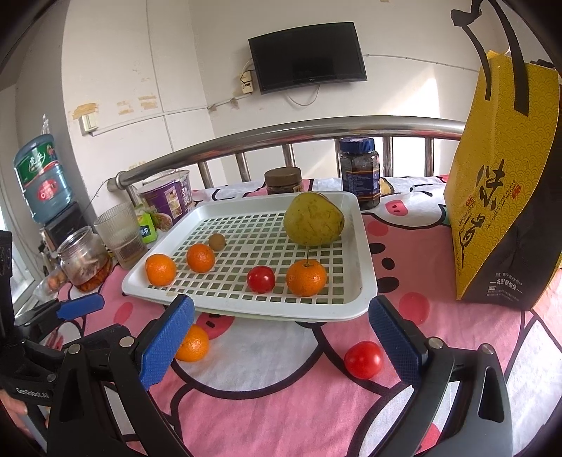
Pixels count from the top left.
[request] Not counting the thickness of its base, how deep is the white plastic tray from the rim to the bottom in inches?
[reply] 1.1 inches
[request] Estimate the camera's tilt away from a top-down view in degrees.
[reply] 59 deg
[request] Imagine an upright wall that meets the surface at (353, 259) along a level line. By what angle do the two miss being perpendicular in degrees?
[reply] 65 deg
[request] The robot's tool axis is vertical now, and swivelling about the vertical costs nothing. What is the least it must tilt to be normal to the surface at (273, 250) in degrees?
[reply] 2 deg
